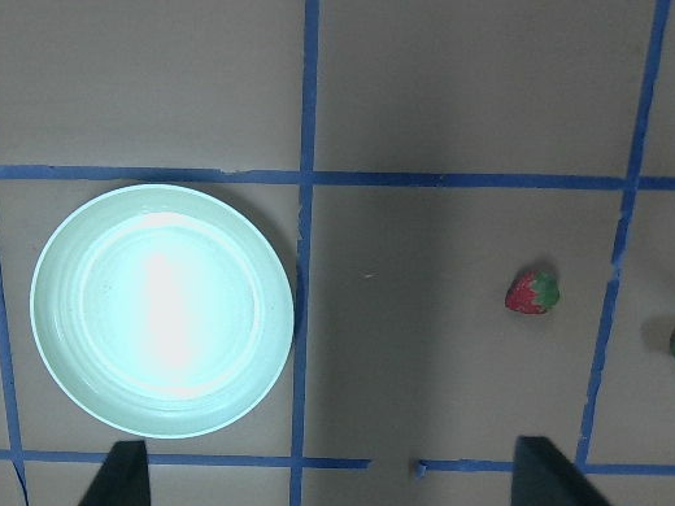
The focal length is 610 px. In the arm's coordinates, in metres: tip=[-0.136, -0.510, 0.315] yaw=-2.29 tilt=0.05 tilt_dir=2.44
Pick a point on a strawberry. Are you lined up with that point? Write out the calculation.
Strawberry: pixel (532, 295)
Spot straight below the gripper: (309, 255)
Gap right in the picture ≈ 0.161 m
Gap up in the picture ≈ -0.028 m
Picture right, in the arm's axes = (cos(yaw), sin(yaw)) = (cos(-2.29), sin(-2.29)) = (-0.659, -0.752)
Picture up, in the arm's axes = (-sin(yaw), cos(yaw)) = (0.752, -0.659)
Move = gap right · picture right + gap up · picture up = 0.161 · (-0.659, -0.752) + (-0.028) · (0.752, -0.659) = (-0.127, -0.103) m
Goal = tip + move = (-0.136, -0.510) + (-0.127, -0.103) = (-0.263, -0.613) m
Distance to move = √((-0.127)² + (-0.103)²) = 0.164 m
Lined up (within 0.02 m)? 0.164 ≥ 0.02, so no
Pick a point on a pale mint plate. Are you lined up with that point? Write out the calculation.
Pale mint plate: pixel (161, 297)
Spot straight below the gripper: (309, 255)
Gap right in the picture ≈ -0.114 m
Gap up in the picture ≈ -0.029 m
Picture right, in the arm's axes = (cos(yaw), sin(yaw)) = (cos(-2.29), sin(-2.29)) = (-0.659, -0.752)
Picture up, in the arm's axes = (-sin(yaw), cos(yaw)) = (0.752, -0.659)
Move = gap right · picture right + gap up · picture up = -0.114 · (-0.659, -0.752) + (-0.029) · (0.752, -0.659) = (0.053, 0.105) m
Goal = tip + move = (-0.136, -0.510) + (0.053, 0.105) = (-0.083, -0.405) m
Distance to move = √(0.053² + 0.105²) = 0.118 m
Lined up (within 0.02 m)? 0.118 ≥ 0.02, so no
